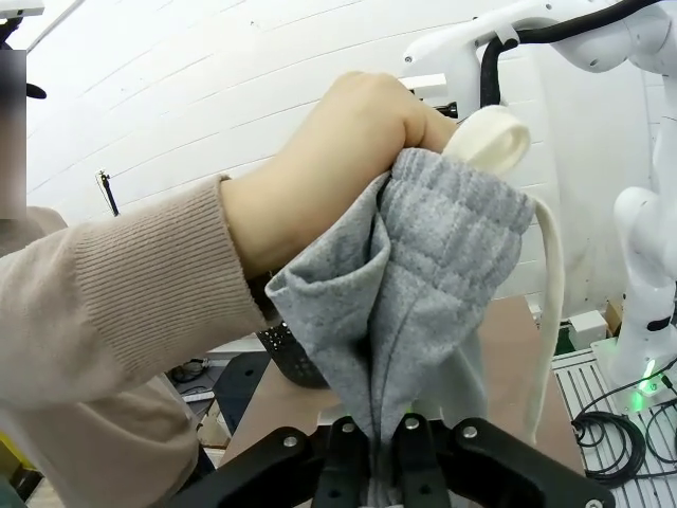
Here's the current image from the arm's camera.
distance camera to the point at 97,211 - 215 cm.
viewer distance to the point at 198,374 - 228 cm.
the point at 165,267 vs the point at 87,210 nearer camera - The point at 165,267.
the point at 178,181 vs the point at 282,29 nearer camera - The point at 282,29.
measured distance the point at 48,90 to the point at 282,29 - 163 cm.
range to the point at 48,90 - 178 cm.
